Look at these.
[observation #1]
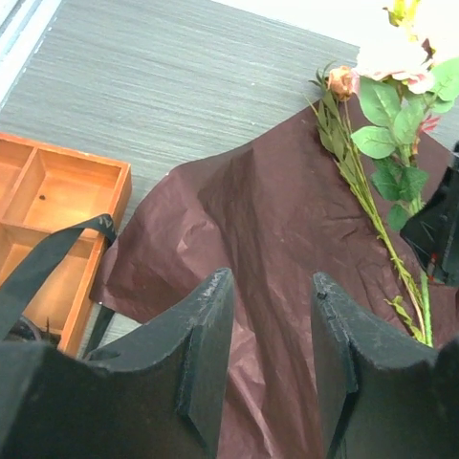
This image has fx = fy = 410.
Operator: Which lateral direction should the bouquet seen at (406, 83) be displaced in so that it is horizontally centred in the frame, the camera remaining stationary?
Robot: left
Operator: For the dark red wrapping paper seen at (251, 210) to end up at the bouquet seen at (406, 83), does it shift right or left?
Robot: right
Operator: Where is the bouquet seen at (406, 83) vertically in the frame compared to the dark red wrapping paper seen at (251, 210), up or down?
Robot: up
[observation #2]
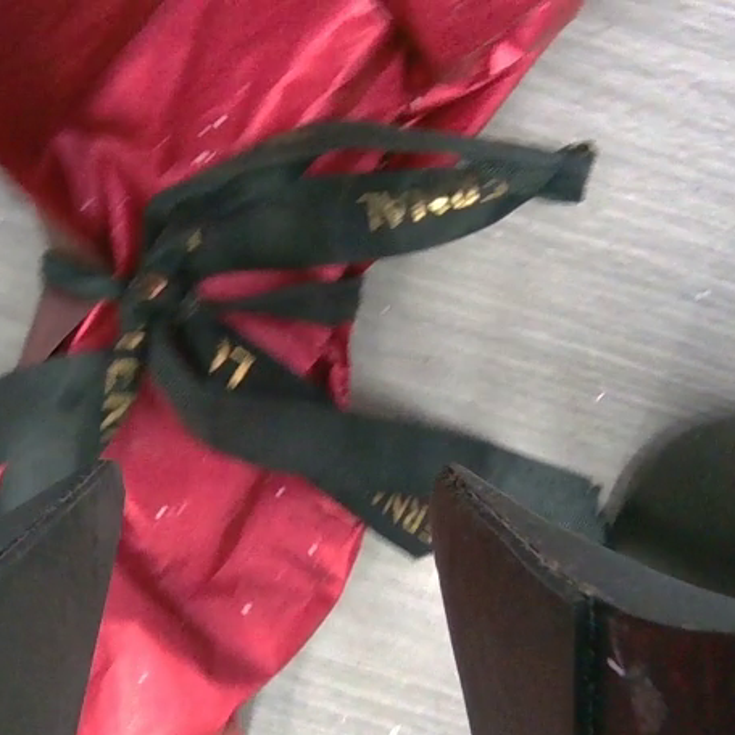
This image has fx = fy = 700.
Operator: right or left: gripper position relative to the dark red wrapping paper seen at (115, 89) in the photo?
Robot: right
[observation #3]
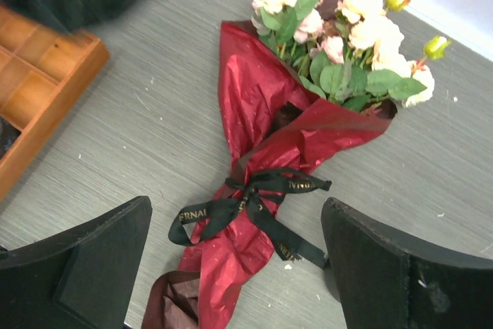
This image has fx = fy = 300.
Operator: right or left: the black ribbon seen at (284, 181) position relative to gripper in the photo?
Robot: right
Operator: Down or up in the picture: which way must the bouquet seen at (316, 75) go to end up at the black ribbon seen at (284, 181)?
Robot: down
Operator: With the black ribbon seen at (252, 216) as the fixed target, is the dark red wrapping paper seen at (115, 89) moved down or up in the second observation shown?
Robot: down
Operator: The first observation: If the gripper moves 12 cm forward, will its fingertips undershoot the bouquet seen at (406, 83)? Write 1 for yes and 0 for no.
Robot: 1
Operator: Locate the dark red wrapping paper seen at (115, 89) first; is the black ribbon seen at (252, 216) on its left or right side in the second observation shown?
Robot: right
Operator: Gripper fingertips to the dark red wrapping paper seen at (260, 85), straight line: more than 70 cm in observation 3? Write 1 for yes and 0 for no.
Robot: 0
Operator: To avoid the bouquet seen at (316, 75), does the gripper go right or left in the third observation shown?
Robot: left
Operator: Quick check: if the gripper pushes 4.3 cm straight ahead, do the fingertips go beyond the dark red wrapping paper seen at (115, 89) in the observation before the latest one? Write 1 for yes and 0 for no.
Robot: 0
